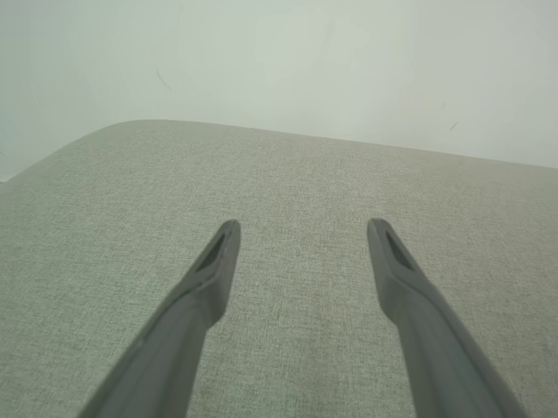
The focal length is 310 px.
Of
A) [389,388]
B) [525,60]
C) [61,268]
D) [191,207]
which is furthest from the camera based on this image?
[525,60]

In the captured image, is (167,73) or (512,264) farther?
(167,73)

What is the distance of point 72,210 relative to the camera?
28.6 cm

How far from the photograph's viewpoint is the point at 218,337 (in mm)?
189

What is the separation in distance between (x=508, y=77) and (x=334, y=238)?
0.53 metres

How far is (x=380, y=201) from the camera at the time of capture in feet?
0.99

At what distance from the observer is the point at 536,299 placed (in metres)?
0.21

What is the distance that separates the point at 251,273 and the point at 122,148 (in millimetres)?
274

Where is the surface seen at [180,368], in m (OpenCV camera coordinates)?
(-0.021, 0.035, 0.067)

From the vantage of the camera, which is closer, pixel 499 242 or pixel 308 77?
pixel 499 242

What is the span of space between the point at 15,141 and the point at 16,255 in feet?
2.22

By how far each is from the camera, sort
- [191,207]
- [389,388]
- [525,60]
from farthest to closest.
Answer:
[525,60] > [191,207] > [389,388]

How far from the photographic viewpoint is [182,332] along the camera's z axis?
0.07 meters

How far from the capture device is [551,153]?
58.4 centimetres

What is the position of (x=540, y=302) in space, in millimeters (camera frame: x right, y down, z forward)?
(193, 69, 209)

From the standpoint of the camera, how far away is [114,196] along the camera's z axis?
0.996 ft

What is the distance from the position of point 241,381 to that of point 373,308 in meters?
0.10

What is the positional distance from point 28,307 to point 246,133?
12.85 inches

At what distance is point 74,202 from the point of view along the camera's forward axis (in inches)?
11.64

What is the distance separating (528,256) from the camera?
0.805 ft

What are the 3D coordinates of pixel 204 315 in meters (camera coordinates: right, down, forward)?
(-0.019, 0.028, 0.081)

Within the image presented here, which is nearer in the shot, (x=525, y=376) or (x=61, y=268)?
(x=525, y=376)

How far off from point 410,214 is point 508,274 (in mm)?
93
